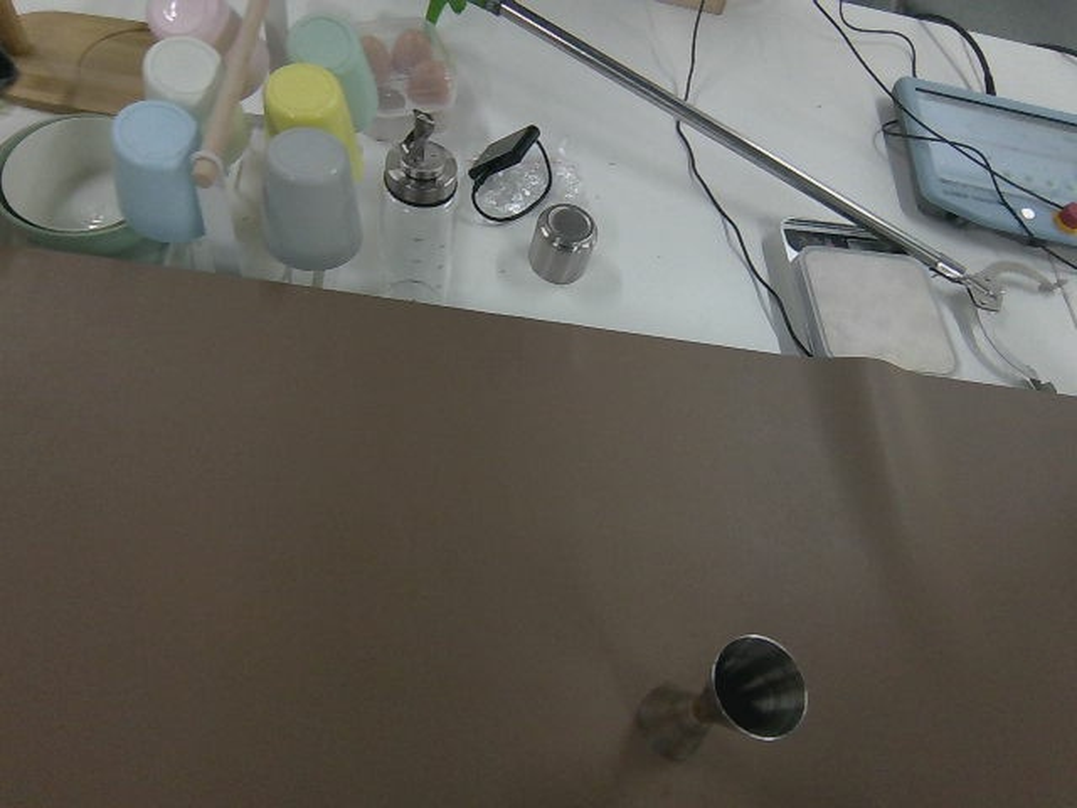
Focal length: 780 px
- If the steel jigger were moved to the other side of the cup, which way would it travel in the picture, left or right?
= left
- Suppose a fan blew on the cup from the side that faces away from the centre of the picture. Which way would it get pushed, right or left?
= right
